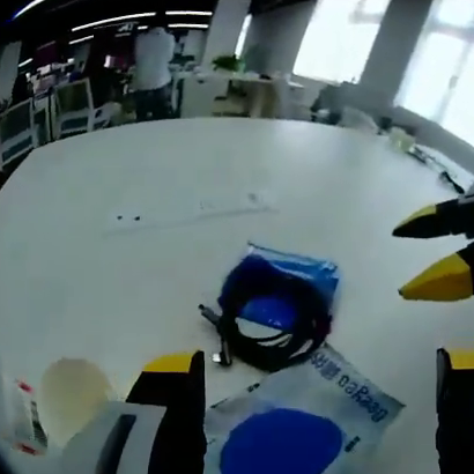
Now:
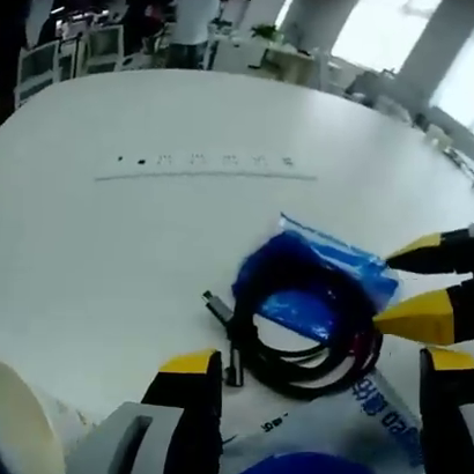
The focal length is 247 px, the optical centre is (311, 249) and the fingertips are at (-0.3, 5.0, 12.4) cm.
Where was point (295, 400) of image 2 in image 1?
[268, 371]
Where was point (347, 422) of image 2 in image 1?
[310, 385]
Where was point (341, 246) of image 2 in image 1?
[298, 260]
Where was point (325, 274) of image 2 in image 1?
[285, 282]
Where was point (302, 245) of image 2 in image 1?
[265, 264]
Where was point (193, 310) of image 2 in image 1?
[190, 318]
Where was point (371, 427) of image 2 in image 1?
[330, 388]
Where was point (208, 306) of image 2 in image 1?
[203, 315]
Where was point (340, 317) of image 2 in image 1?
[299, 311]
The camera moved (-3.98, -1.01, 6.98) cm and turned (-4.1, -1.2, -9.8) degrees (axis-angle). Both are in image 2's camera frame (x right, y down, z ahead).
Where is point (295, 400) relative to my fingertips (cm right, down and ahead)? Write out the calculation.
Same point in image 1: (268, 371)
Lens distortion: too large to triangulate
Depth ≈ 13.9 cm
Right of the camera ≈ -1.0 cm
Down from the camera ≈ 9.9 cm
From the fingertips = (right, down, depth) - fingertips = (-1.0, 9.9, 13.9) - (-0.3, 5.0, 12.4) = (-0.7, 4.9, 1.5) cm
Between the fingers? no
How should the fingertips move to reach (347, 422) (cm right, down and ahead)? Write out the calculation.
Same point in image 1: (310, 385)
Lens distortion: too large to triangulate
Depth ≈ 13.2 cm
Right of the camera ≈ 2.4 cm
Down from the camera ≈ 11.4 cm
From the fingertips = (right, down, depth) - fingertips = (2.4, 11.4, 13.2) - (-0.3, 5.0, 12.4) = (2.7, 6.4, 0.8) cm
Between the fingers? no
